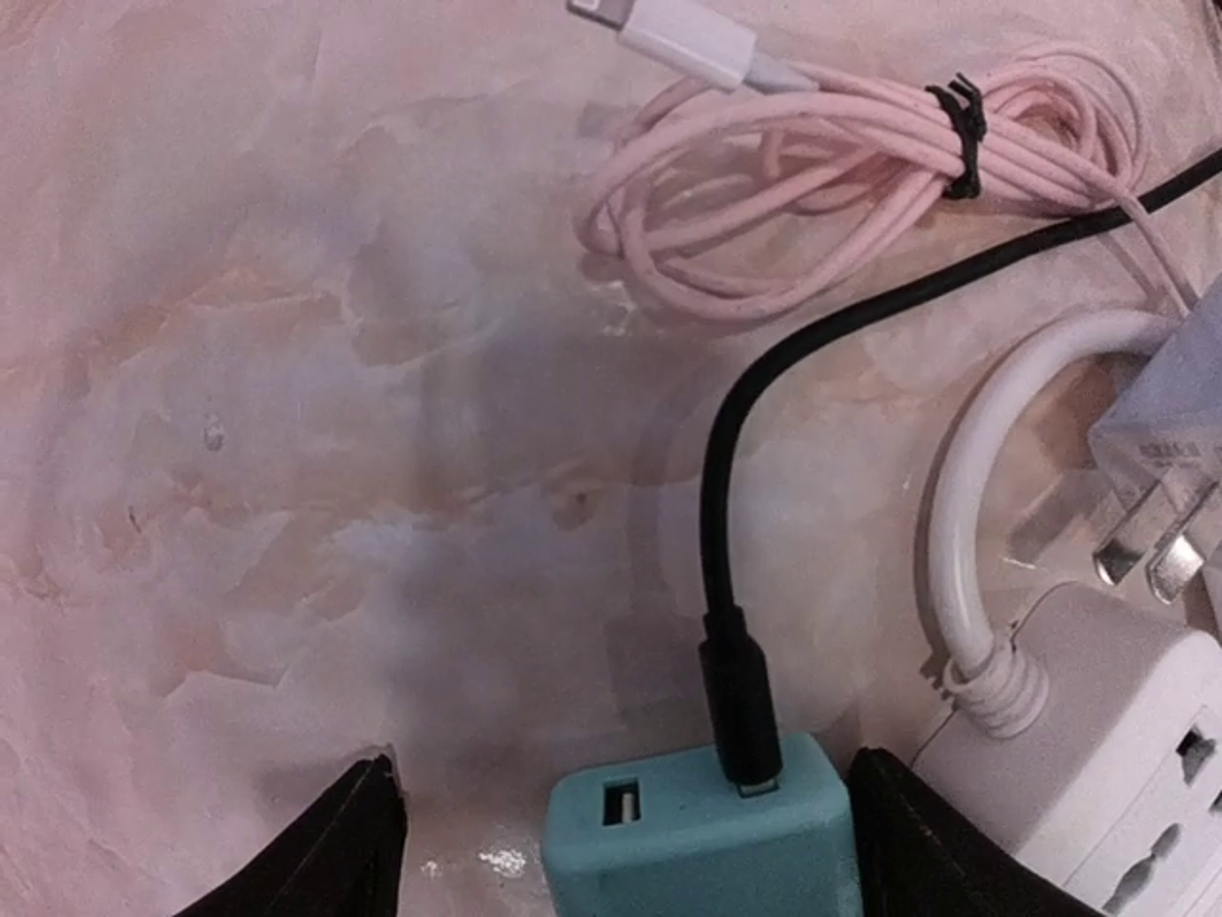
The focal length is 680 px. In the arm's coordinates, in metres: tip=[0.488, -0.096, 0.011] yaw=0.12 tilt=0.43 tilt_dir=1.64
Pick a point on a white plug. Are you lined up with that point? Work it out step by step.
White plug: pixel (1156, 478)
Spot straight below the gripper: (621, 793)
Offset right in the picture ≈ 0.077 m
Offset up in the picture ≈ 0.047 m
Picture right, in the arm's axes = (cos(yaw), sin(yaw)) = (cos(0.12), sin(0.12)) = (0.993, 0.120)
Picture up, in the arm's axes = (-sin(yaw), cos(yaw)) = (-0.120, 0.993)
Move = offset right · picture right + offset up · picture up = 0.077 · (0.993, 0.120) + 0.047 · (-0.120, 0.993) = (0.071, 0.056) m
Goal = tip + move = (0.488, -0.096) + (0.071, 0.056) = (0.559, -0.040) m
Distance to move = √(0.071² + 0.056²) = 0.090 m
Lined up (within 0.02 m)? 0.090 ≥ 0.02, so no
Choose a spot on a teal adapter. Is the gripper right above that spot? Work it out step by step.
Teal adapter: pixel (697, 837)
Spot straight below the gripper: (621, 793)
Offset right in the picture ≈ 0.009 m
Offset up in the picture ≈ 0.006 m (as if seen from straight overhead; perspective puts the point's pixel below the landing spot)
Picture right, in the arm's axes = (cos(yaw), sin(yaw)) = (cos(0.12), sin(0.12)) = (0.993, 0.120)
Picture up, in the arm's axes = (-sin(yaw), cos(yaw)) = (-0.120, 0.993)
Move = offset right · picture right + offset up · picture up = 0.009 · (0.993, 0.120) + 0.006 · (-0.120, 0.993) = (0.008, 0.007) m
Goal = tip + move = (0.488, -0.096) + (0.008, 0.007) = (0.496, -0.089) m
Distance to move = √(0.008² + 0.007²) = 0.011 m
Lined up (within 0.02 m)? 0.011 < 0.02, so yes
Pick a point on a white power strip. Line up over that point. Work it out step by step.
White power strip: pixel (1127, 765)
Spot straight below the gripper: (621, 793)
Offset right in the picture ≈ 0.068 m
Offset up in the picture ≈ 0.009 m
Picture right, in the arm's axes = (cos(yaw), sin(yaw)) = (cos(0.12), sin(0.12)) = (0.993, 0.120)
Picture up, in the arm's axes = (-sin(yaw), cos(yaw)) = (-0.120, 0.993)
Move = offset right · picture right + offset up · picture up = 0.068 · (0.993, 0.120) + 0.009 · (-0.120, 0.993) = (0.066, 0.017) m
Goal = tip + move = (0.488, -0.096) + (0.066, 0.017) = (0.554, -0.079) m
Distance to move = √(0.066² + 0.017²) = 0.068 m
Already lined up (within 0.02 m)? 0.068 ≥ 0.02, so no
